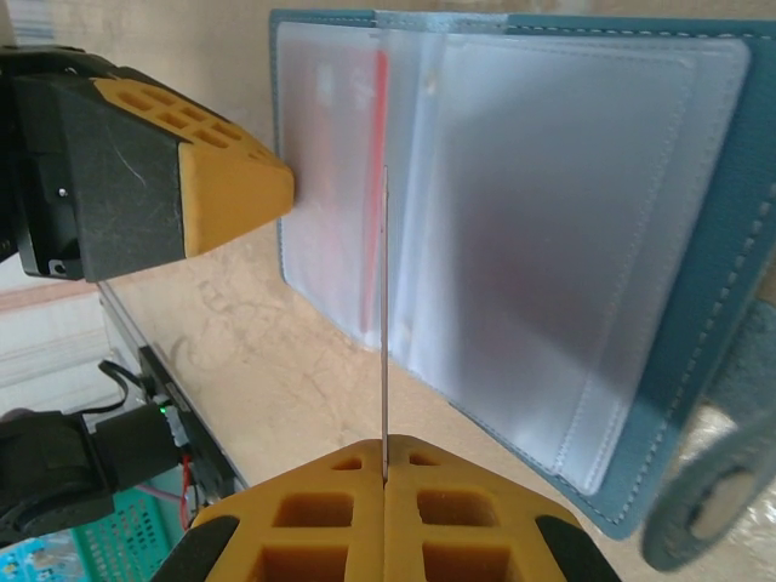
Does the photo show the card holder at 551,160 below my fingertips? no
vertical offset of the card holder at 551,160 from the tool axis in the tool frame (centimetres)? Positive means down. -5.0
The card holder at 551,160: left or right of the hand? right
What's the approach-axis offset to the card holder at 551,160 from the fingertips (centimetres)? 3.8
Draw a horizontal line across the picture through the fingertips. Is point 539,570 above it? no
